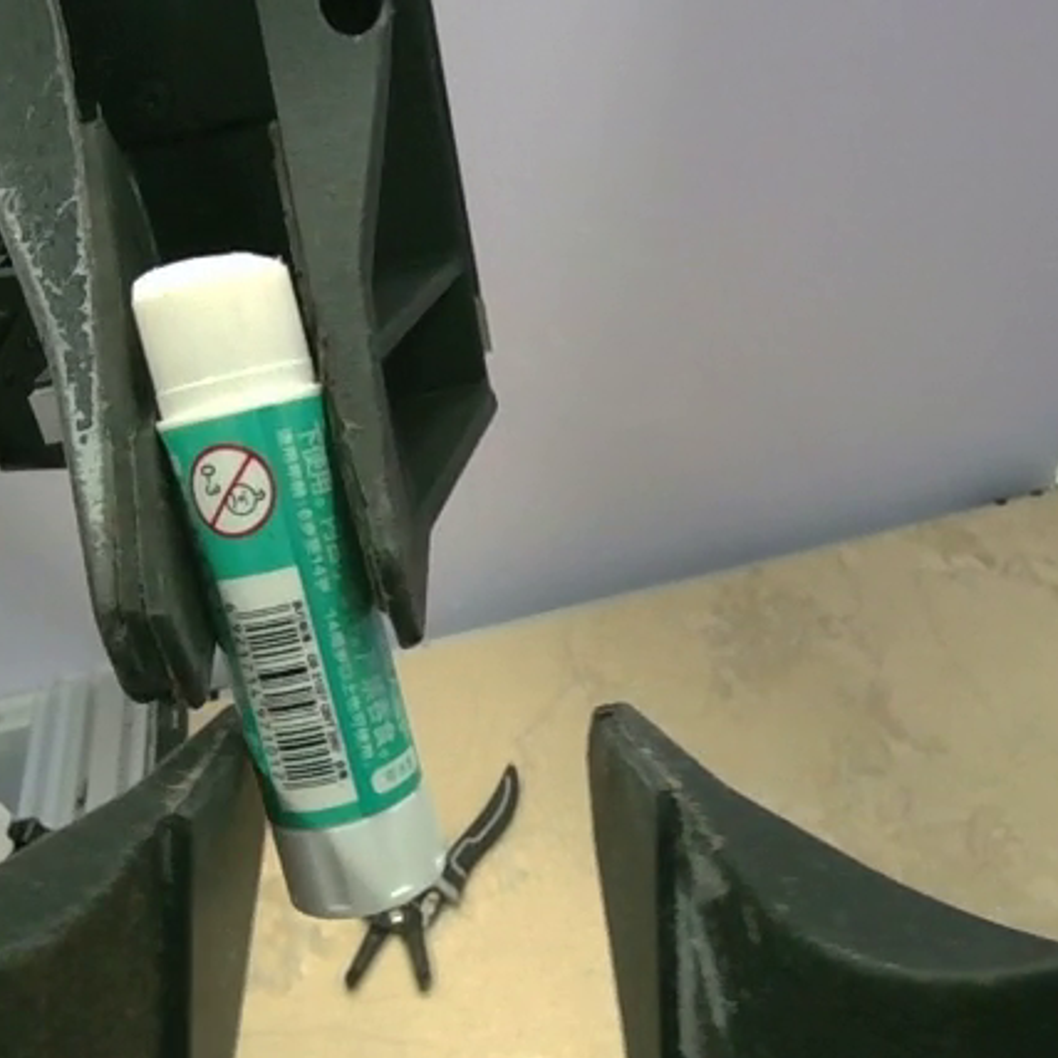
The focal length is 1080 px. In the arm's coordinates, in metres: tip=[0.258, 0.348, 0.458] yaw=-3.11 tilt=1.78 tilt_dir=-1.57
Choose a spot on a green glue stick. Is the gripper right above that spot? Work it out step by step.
Green glue stick: at (288, 620)
Going straight down, the gripper lands at: (427, 799)
Gap right in the image ≈ -0.008 m
Gap up in the image ≈ -0.011 m (as if seen from straight overhead; perspective puts the point's pixel above the landing spot)
Image right, in the arm's axes = (cos(yaw), sin(yaw)) = (cos(-3.11), sin(-3.11)) = (-1.000, -0.032)
Image up, in the arm's axes = (-sin(yaw), cos(yaw)) = (0.032, -1.000)
Move = gap right * image right + gap up * image up = -0.008 * (-1.000, -0.032) + (-0.011) * (0.032, -1.000) = (0.008, 0.011) m
Goal = tip + move = (0.258, 0.348) + (0.008, 0.011) = (0.266, 0.359) m
Distance to move = sqrt(0.008^2 + 0.011^2) = 0.014 m
Lined up (within 0.02 m)? 0.014 < 0.02, so yes
